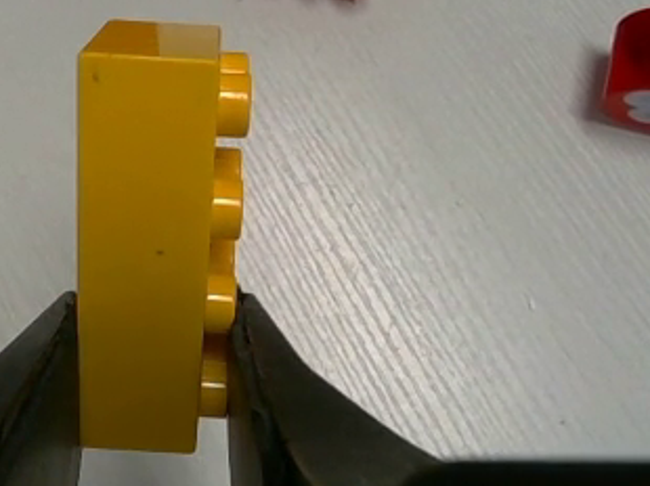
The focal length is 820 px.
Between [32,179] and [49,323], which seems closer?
[49,323]

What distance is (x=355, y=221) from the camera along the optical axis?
0.32m

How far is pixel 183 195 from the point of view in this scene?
114 mm

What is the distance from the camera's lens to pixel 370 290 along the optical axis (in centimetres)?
31.7

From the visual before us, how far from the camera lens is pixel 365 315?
0.32m

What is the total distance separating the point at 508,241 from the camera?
325 millimetres

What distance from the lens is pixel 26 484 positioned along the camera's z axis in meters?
0.08

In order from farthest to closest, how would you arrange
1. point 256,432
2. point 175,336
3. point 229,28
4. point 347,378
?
point 229,28 > point 347,378 > point 175,336 > point 256,432

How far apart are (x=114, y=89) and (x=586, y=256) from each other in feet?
0.83

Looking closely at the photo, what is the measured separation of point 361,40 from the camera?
0.34 metres

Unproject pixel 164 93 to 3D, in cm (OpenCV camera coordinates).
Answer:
(-2.2, -2.0, 10.9)

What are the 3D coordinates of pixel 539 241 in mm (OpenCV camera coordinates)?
(80, -1, 326)

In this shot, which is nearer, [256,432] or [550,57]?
[256,432]

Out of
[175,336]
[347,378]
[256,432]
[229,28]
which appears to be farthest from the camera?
[229,28]

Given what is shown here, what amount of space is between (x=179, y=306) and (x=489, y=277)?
217 millimetres

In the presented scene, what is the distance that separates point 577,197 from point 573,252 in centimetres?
2.1

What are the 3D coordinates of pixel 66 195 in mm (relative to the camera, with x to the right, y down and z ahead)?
(-101, -18, 312)

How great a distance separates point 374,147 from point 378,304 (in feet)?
0.20

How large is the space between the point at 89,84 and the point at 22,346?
1.49 inches

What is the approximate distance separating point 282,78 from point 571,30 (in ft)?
0.38

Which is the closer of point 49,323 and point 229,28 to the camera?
point 49,323

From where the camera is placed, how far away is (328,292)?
315 millimetres

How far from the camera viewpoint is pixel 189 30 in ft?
0.44
